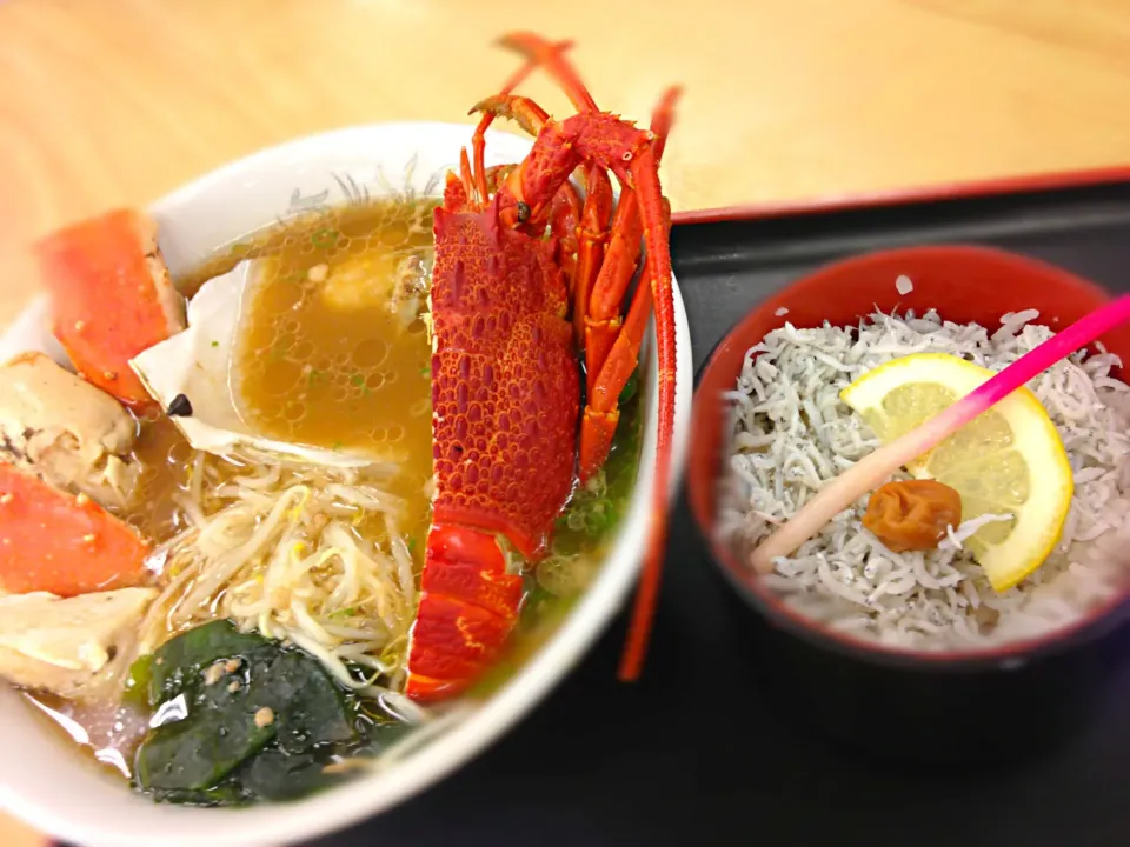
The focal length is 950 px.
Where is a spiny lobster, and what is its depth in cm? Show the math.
Pixel: (533, 358)
Endpoints: (458, 692), (566, 42)
Size in pixels = √((566 − 458)² + (692 − 42)²) = 659 px
True size ≈ 18.0 cm
Depth = focal length × true size ÷ size in pixels = 950 × 18.0 ÷ 659 = 25.9 cm
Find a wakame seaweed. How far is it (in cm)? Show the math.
Pixel: (243, 719)
Endpoints: (134, 700), (398, 733)
Size in pixels = √((398 − 134)² + (733 − 700)²) = 266 px
True size ≈ 6.9 cm
Depth = focal length × true size ÷ size in pixels = 950 × 6.9 ÷ 266 = 24.6 cm
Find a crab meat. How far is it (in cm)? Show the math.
Pixel: (110, 299)
Endpoints: (98, 217), (131, 407)
Size in pixels = √((131 − 98)² + (407 − 217)²) = 193 px
True size ≈ 6.2 cm
Depth = focal length × true size ÷ size in pixels = 950 × 6.2 ÷ 193 = 30.5 cm
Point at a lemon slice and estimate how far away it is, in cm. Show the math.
Pixel: (979, 457)
Endpoints: (892, 362), (1055, 544)
Size in pixels = √((1055 − 892)² + (544 − 362)²) = 244 px
True size ≈ 6.1 cm
Depth = focal length × true size ÷ size in pixels = 950 × 6.1 ÷ 244 = 23.8 cm
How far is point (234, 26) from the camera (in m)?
0.443
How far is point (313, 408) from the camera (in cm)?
31.2
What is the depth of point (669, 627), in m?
0.246
